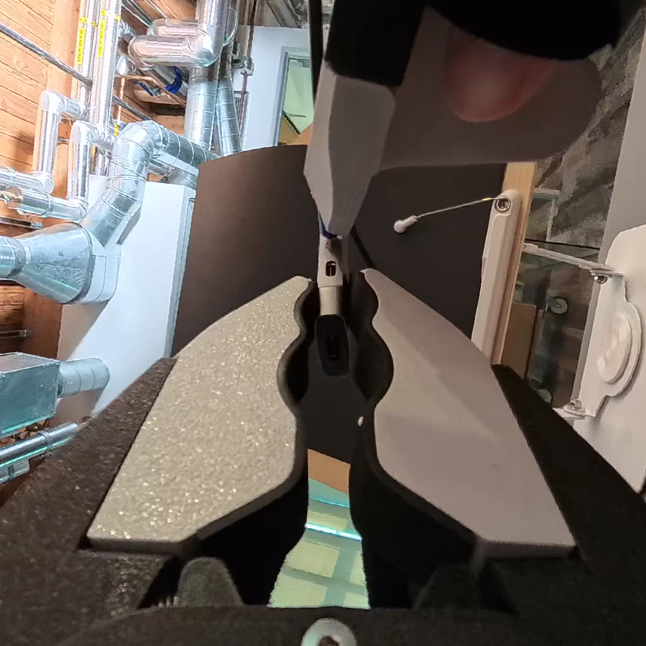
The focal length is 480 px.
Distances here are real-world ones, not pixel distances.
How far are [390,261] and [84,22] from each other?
3307 millimetres

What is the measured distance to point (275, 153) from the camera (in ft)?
1.613

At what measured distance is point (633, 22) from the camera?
2552mm

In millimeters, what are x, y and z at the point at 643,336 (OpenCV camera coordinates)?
(263, 10, 387)

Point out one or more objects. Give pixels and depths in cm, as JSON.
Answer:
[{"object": "slim metal hub", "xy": [331, 291], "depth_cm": 12.7}]

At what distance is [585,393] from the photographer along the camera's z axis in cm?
49.1

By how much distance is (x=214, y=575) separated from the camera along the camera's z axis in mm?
60

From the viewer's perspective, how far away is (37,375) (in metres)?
2.517

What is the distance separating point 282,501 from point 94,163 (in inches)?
138.79

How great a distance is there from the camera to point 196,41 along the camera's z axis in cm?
307.1

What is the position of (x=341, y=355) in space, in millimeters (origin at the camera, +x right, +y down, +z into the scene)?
(5, 8, 127)

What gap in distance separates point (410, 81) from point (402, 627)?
0.093 m

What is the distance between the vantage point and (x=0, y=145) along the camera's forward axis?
2866mm

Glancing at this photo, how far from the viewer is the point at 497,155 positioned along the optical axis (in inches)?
4.21
